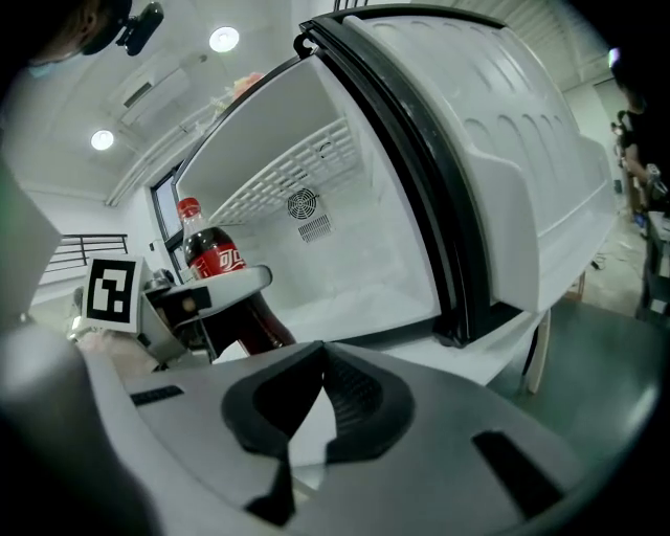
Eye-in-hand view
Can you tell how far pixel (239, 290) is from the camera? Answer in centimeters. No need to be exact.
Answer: 13 centimeters.
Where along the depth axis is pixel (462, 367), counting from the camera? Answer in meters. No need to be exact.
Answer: 0.14 meters.
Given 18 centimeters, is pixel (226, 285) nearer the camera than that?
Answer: Yes.
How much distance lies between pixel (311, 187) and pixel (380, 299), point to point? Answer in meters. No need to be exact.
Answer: 0.31 meters.
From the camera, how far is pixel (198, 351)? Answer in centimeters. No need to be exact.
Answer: 12 centimeters.
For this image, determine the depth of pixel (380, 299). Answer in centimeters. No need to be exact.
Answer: 29 centimeters.
